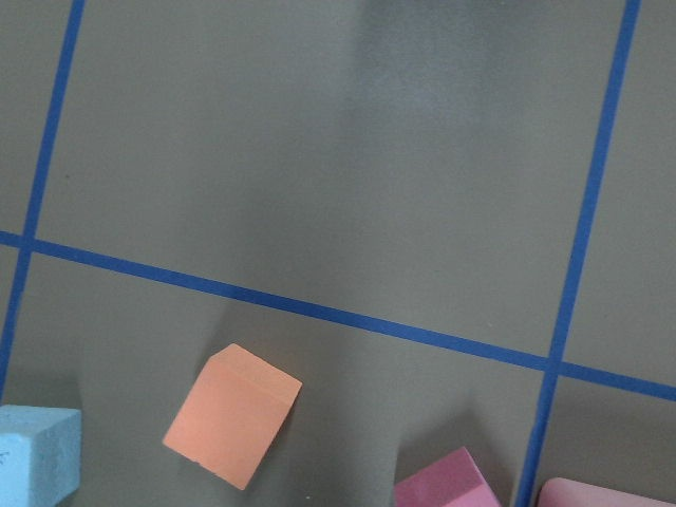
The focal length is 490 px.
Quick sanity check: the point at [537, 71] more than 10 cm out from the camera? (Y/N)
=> Y
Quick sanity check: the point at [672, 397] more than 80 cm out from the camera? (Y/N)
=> N
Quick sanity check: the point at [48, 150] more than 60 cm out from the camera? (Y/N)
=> N
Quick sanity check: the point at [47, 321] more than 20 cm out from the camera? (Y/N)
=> Y
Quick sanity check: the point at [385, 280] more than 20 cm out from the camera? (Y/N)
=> Y
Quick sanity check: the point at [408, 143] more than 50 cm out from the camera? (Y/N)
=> N
